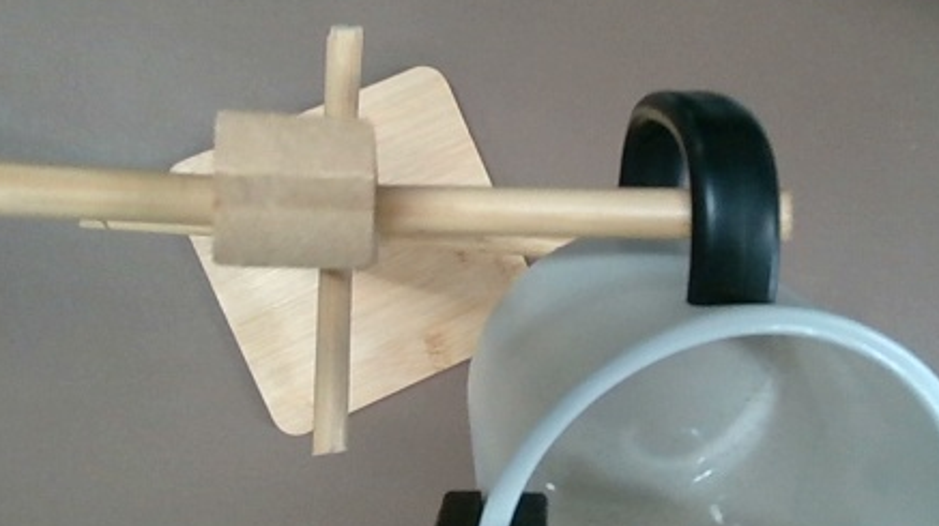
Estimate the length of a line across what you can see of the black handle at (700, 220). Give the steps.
Real size ≈ 4.0 cm
Edge pixels: (700, 91), (700, 305)
Size in pixels = 305 − 91 = 214 px
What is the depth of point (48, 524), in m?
0.44
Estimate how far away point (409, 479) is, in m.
0.47
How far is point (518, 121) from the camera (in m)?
0.48
